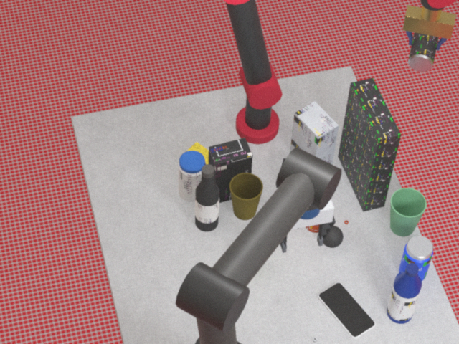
Q: How far off is point column 374, row 132 from the ball at pixel column 333, row 238, in metres? Round it. Answer in a sentence.
A: The distance of the ball at pixel column 333, row 238 from point column 374, row 132 is about 0.3m.
Q: What's the camera depth reading for the cup at pixel column 406, row 211, in metres? Round it. Answer in a sentence.
A: In this image, the depth of the cup at pixel column 406, row 211 is roughly 3.1m.
Q: Taking depth into account, what's the distance between the cup at pixel column 406, row 211 and the box at pixel column 315, row 132, in metres? Round it. Answer in a sentence.
A: The segment joining the cup at pixel column 406, row 211 and the box at pixel column 315, row 132 has a length of 0.3m.
